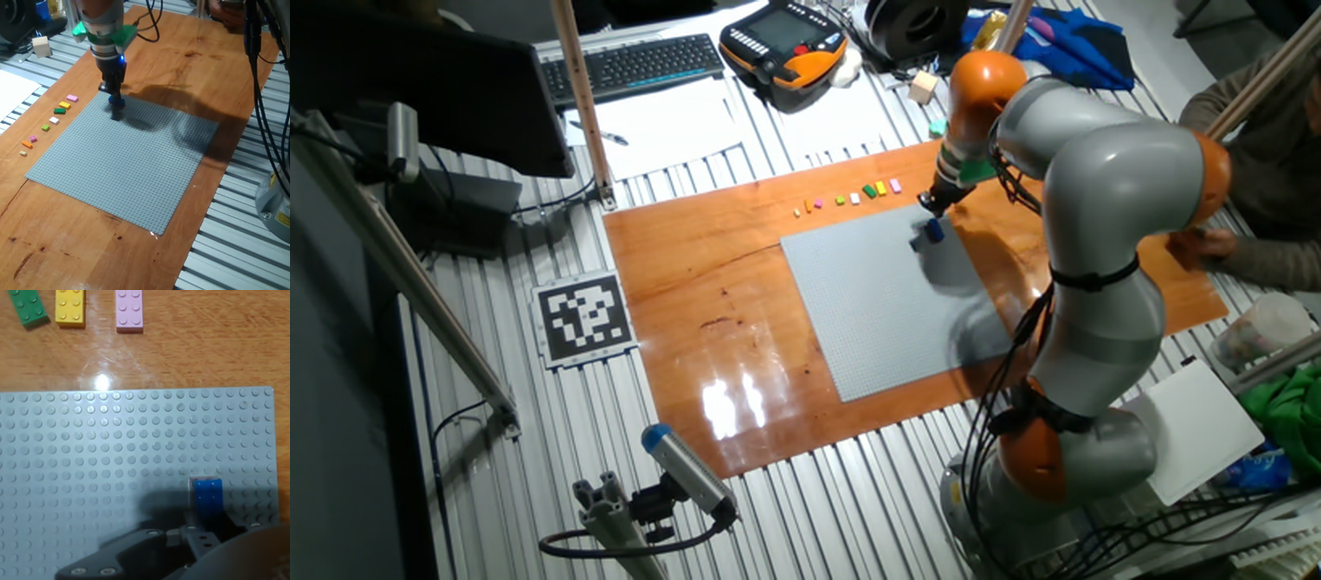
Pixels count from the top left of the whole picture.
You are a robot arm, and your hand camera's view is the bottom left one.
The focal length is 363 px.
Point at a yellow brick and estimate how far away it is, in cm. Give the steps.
Location: (70, 308)
Endpoints: (55, 309), (85, 309)
Span in the image = 85 − 55 = 30 px
Real span ≈ 1.8 cm
Distance from the camera = focal length × real span / span in the image = 363 × 1.8 / 30 = 21.8 cm
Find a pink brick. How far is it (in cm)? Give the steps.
Location: (130, 309)
Endpoints: (116, 311), (142, 311)
Span in the image = 142 − 116 = 26 px
Real span ≈ 1.5 cm
Distance from the camera = focal length × real span / span in the image = 363 × 1.5 / 26 = 20.9 cm
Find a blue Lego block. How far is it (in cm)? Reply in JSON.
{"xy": [209, 497], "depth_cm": 21.7}
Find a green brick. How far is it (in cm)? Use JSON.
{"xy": [28, 308], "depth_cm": 21.6}
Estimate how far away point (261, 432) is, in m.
0.231
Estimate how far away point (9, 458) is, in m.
0.221
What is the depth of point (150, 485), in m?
0.226
